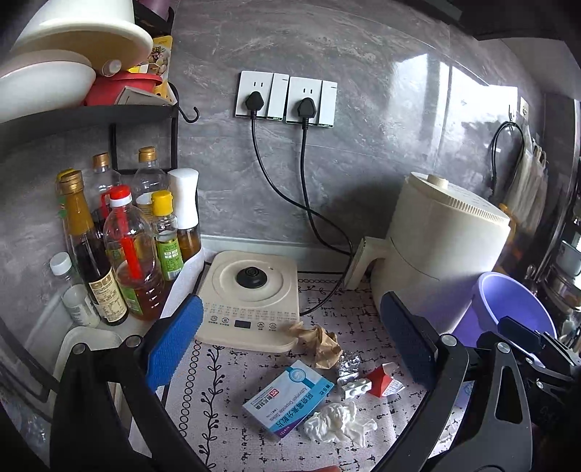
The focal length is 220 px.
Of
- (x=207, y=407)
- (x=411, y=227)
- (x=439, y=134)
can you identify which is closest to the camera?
(x=207, y=407)

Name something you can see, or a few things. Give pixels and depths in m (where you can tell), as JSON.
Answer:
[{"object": "blue-and-white medicine box", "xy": [287, 398], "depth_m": 0.219}, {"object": "foil ball", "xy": [349, 365], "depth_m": 0.256}, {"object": "crumpled brown paper", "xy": [320, 343], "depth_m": 0.260}, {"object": "cream air fryer", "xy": [436, 254], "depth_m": 0.274}, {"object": "white toy brick", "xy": [358, 389], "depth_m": 0.234}, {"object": "white tissue wad", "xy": [338, 423]}]

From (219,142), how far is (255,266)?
252 millimetres

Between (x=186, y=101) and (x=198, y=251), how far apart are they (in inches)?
11.60

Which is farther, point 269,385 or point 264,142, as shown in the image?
point 264,142

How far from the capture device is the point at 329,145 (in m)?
0.399

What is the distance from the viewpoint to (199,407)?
20.2cm

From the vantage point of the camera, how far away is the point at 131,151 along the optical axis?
0.359 metres

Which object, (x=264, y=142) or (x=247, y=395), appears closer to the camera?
(x=247, y=395)

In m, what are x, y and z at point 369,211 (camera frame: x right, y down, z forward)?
(0.174, -0.048, 0.468)

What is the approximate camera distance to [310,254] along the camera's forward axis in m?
0.491

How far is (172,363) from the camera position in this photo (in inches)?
2.82

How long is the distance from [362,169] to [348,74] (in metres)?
0.196

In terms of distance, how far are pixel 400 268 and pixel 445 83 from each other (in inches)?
17.01

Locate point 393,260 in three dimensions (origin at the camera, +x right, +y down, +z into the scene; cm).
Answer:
(17.8, 4.8, 35.5)

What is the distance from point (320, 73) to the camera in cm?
32.9

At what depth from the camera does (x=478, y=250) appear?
0.797 feet

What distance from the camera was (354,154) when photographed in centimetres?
40.9
